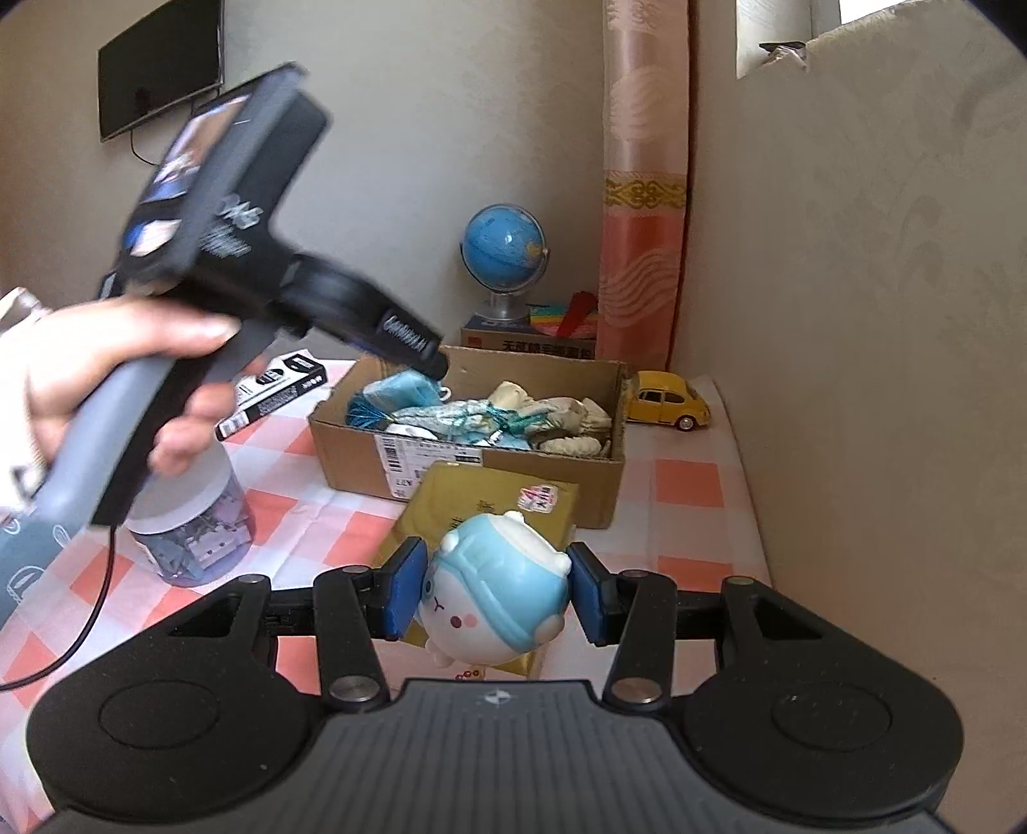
For my lab report, what is the width of the blue-capped round plush at (498,594)? I need it in cm. Format: JSON Answer: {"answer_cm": 4}
Which of the bench at (697,478) and the blue-capped round plush at (498,594) is the camera farther from? Format: JSON Answer: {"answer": "bench"}
